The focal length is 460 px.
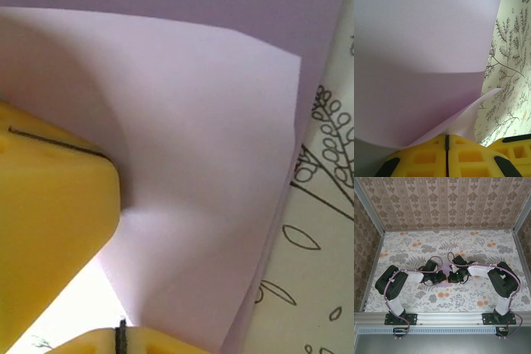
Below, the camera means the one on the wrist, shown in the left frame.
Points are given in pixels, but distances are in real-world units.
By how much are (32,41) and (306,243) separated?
0.208 ft

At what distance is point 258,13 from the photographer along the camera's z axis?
7.1 centimetres

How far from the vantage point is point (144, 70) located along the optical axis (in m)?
0.08

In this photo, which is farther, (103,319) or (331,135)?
(103,319)

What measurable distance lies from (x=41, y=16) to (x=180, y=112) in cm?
3.3

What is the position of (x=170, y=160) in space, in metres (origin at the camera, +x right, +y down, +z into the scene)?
(-0.001, -0.003, 0.084)

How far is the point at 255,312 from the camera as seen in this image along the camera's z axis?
0.09 metres

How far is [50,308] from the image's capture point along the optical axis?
121mm

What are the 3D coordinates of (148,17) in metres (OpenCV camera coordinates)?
(-0.005, -0.027, 0.078)

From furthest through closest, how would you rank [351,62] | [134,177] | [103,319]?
[103,319] > [134,177] > [351,62]

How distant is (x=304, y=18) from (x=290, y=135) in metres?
0.02

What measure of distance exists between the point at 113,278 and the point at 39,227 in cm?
3.8

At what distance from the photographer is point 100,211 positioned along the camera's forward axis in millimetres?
85

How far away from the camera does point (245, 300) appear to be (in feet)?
0.29

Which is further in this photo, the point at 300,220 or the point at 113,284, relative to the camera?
the point at 113,284

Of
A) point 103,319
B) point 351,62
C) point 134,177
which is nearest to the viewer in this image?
point 351,62

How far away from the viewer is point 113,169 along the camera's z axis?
87 millimetres

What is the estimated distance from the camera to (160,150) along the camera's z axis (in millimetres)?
85

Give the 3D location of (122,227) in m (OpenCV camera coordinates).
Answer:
(-0.012, 0.011, 0.097)

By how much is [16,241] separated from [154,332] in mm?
34

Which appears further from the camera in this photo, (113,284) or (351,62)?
(113,284)

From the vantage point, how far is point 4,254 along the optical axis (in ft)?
0.21

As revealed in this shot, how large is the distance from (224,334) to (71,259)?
36 millimetres
